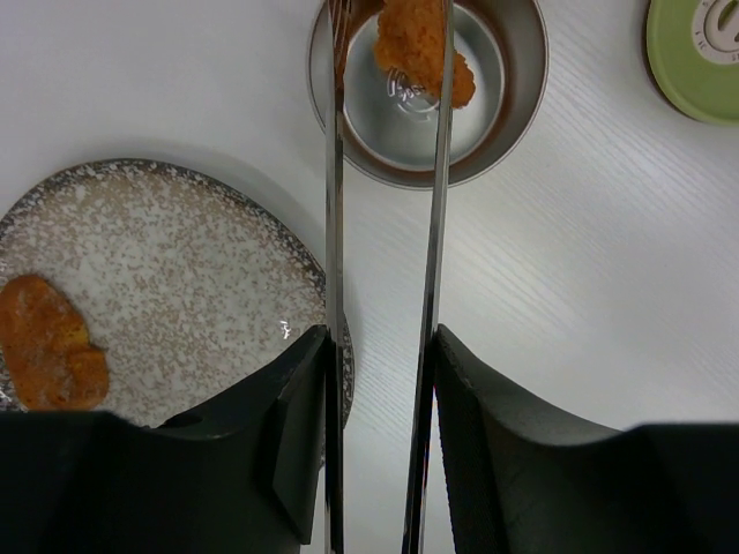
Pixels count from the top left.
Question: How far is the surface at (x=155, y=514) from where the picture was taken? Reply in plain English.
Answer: Close to 0.045m.

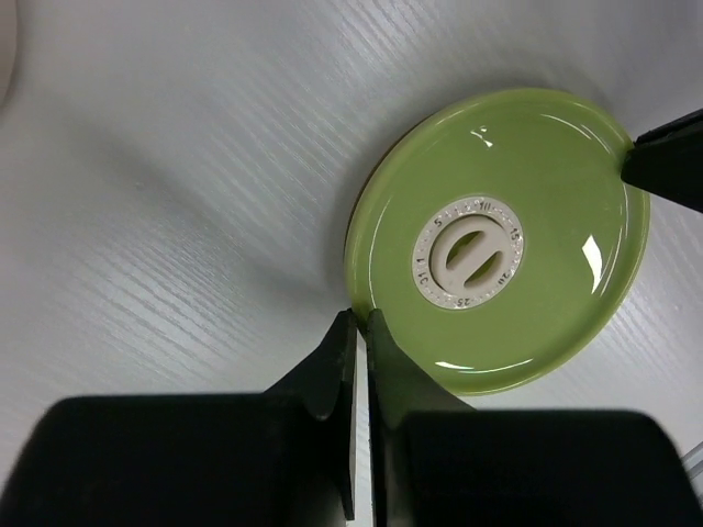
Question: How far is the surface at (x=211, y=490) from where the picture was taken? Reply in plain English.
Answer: Close to 0.030m.

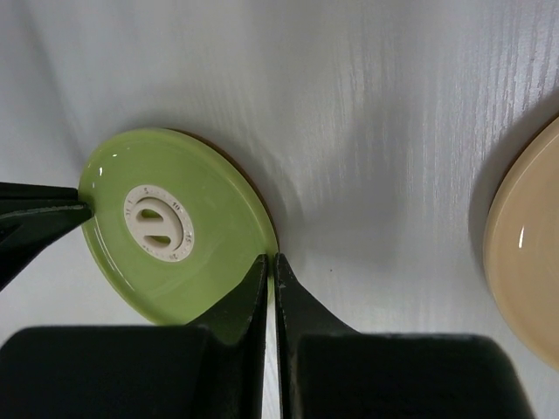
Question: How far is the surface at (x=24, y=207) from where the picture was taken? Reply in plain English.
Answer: Close to 0.148m.

